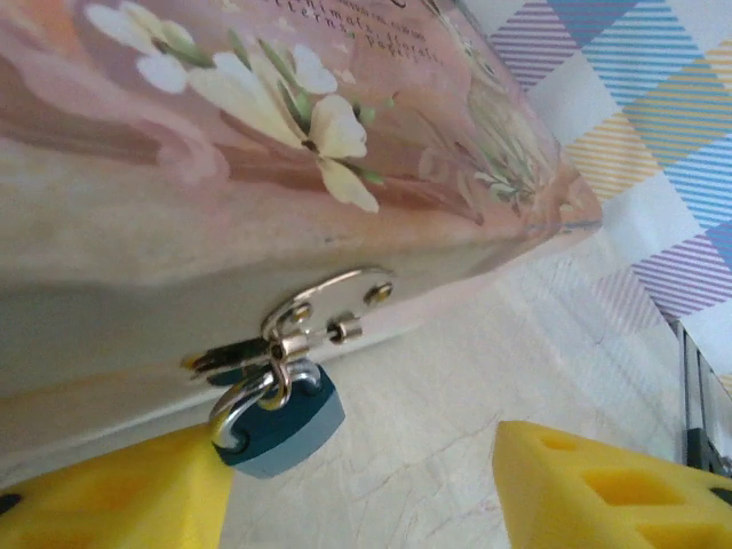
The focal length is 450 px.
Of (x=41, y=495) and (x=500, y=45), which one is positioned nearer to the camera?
(x=41, y=495)

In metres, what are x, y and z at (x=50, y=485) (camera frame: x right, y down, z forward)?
(-0.046, 0.031, 0.066)

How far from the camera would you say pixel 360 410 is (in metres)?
0.162

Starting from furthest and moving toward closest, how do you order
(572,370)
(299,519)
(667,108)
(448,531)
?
1. (667,108)
2. (572,370)
3. (448,531)
4. (299,519)

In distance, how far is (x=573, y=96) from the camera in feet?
1.826

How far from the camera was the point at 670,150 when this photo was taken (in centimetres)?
52.0

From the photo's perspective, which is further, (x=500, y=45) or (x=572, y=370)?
(x=500, y=45)

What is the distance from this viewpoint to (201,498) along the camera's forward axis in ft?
0.253

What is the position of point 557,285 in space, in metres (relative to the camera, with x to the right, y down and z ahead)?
(0.152, 0.007, 0.344)

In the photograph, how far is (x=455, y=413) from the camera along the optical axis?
19.6 cm

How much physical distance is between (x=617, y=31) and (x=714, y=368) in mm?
431

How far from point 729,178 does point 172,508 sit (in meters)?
0.636

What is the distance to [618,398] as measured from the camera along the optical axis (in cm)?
32.3

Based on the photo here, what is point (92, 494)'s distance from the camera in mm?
70

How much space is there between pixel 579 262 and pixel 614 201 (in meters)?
0.221

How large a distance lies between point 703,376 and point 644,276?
134mm

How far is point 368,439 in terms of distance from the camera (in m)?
0.158

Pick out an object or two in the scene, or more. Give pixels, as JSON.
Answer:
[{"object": "pink tin box", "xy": [229, 137]}, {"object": "hasp", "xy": [326, 303]}, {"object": "padlock", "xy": [281, 414]}]
